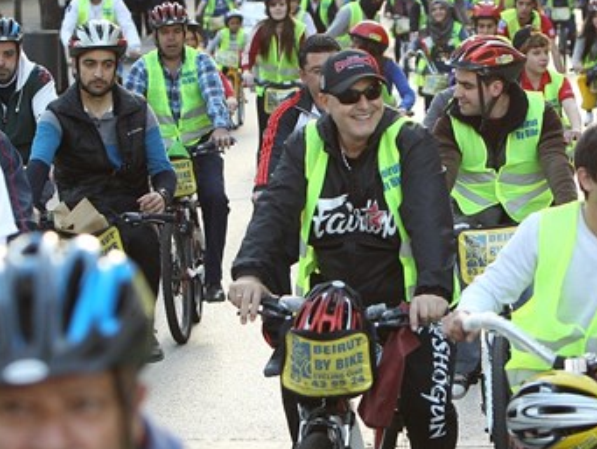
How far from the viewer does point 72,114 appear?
19.8m

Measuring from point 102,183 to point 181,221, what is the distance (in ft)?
10.1

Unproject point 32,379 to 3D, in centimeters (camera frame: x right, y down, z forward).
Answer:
(-29, 17, 456)

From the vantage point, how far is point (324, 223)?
1251 centimetres

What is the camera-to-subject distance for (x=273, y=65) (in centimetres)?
3334

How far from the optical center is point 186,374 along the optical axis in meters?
21.2

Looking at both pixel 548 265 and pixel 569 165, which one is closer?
pixel 548 265

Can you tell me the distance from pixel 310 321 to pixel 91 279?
22.3ft

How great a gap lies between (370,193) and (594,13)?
25896 mm

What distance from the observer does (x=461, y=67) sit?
55.8 feet

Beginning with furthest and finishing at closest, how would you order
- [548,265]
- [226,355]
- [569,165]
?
[226,355] → [569,165] → [548,265]

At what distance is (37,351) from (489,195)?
13420mm

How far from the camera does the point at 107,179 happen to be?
796 inches

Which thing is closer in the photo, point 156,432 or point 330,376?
point 156,432

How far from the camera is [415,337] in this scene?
1217 cm

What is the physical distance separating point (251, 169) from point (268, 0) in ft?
23.6

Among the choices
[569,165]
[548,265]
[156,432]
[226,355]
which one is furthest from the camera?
[226,355]

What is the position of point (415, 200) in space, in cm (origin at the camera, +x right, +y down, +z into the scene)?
(34, -7, 1232)

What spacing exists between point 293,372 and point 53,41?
3288 cm

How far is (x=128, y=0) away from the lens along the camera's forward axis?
73.5m

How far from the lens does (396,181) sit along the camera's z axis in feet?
40.8

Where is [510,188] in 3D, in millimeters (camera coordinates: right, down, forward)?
(894, -151, 17863)
